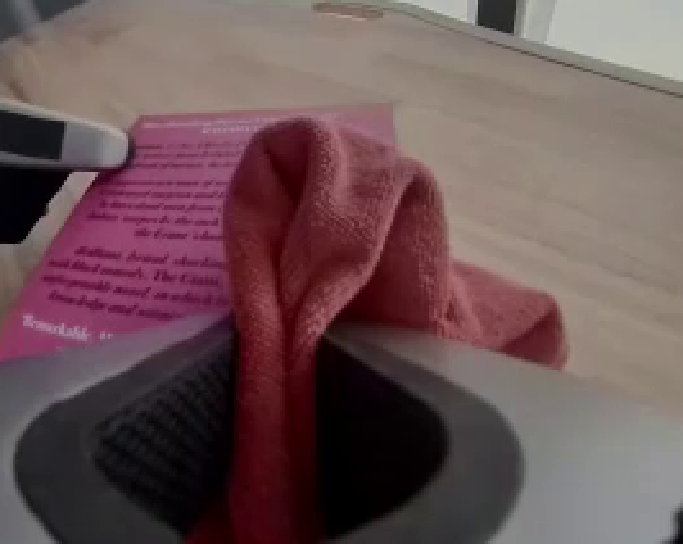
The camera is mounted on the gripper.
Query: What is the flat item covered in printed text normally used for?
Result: Reading
Query: How far does the cloth at (306, 227) lie from the point of view of this shot in centimetres? Just the number.
Result: 9.7
Query: Estimate how far point (21, 165) lies from the book at (181, 204) in the physical scene. [centimetres] Just the number.
Result: 8.0
Query: How distant is point (11, 16) from the cloth at (306, 227) in centimetres? Just the number.
Result: 173.6
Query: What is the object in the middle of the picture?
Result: A pinkish-red cloth
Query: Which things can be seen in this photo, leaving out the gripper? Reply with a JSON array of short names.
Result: ["pink book", "red cloth", "wooden surface"]
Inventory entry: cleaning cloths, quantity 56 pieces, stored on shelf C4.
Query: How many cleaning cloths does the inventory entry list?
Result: The entry lists 56 pieces.
